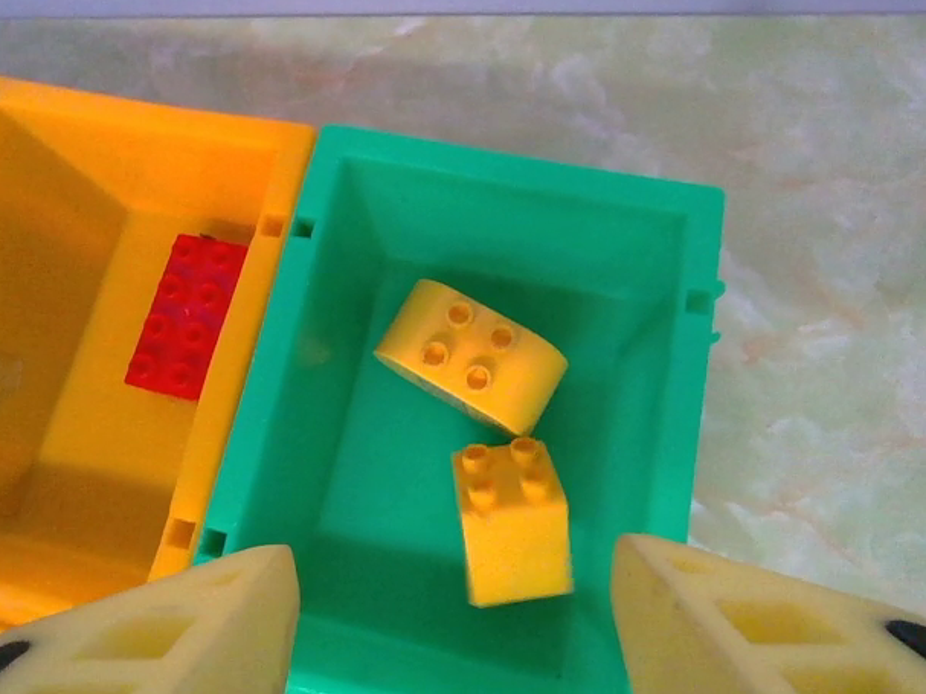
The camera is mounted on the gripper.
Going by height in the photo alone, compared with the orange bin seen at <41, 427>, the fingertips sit lower.
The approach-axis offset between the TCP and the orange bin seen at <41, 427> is 13.1 cm.
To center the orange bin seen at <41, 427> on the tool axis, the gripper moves 16.4 cm left and 6.2 cm down.
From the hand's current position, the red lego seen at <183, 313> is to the left.
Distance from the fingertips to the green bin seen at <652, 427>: 8.7 cm.
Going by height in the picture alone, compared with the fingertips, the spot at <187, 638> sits lower.
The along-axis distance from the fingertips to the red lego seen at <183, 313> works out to 14.1 cm.
